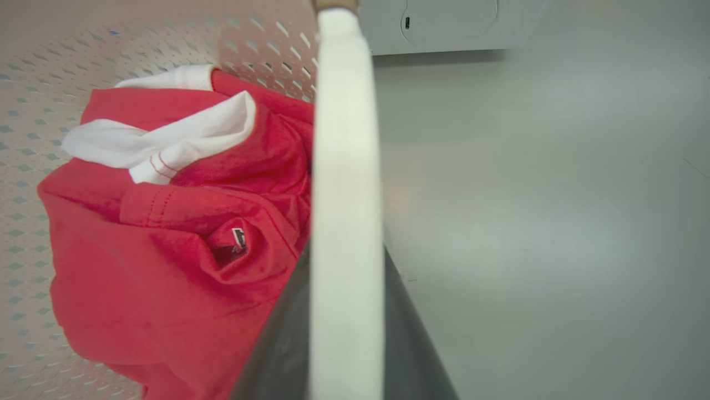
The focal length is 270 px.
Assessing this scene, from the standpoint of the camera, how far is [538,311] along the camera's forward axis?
32.1 cm

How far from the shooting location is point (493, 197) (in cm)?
35.0

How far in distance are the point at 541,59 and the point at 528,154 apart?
0.131m

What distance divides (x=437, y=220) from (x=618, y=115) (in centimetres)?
25.5

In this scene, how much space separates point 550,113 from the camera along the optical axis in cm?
34.4

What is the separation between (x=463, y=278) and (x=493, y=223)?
0.260 ft

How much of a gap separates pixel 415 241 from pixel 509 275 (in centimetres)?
12.0

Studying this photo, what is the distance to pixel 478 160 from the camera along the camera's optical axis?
35.9 centimetres

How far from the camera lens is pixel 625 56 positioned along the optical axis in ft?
1.076

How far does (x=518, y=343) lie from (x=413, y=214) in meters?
0.200

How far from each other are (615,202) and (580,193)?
0.039 metres

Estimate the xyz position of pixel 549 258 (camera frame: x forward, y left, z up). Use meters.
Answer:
(0.326, -0.235, -0.044)

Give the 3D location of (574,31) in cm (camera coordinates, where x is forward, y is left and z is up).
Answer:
(34.4, -28.9, 25.2)

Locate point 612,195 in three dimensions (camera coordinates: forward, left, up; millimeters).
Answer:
(317, -308, 32)

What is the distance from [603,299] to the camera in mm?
307

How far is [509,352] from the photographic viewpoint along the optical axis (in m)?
0.322

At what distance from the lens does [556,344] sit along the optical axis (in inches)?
12.29

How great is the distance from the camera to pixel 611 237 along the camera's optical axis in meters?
0.313
